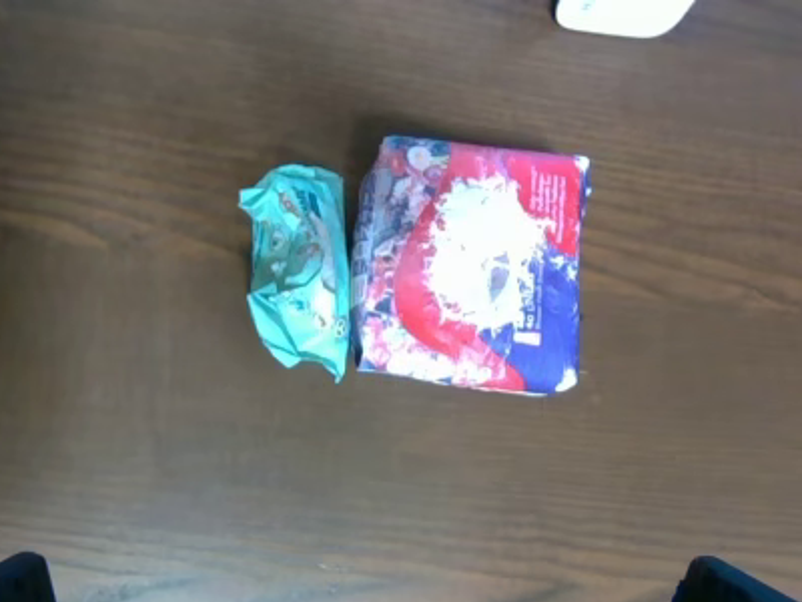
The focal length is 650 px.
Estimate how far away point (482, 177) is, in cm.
35.2
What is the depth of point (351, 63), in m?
0.416
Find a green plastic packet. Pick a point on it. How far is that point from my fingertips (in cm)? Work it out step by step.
Where the fingertips would meet: pixel (353, 592), depth ≈ 9.5 cm
Green plastic packet: pixel (299, 291), depth ≈ 34.5 cm
Forward = object depth − fingertip depth = 34.5 − 9.5 = 25.0 cm
Right of the fingertips ≈ -3.1 cm
Down from the fingertips ≈ -7.1 cm
Distance = √(forward² + right² + down²) = √(25.0² + (-3.1)² + (-7.1)²) = 26.2 cm
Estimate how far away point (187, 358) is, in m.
0.372
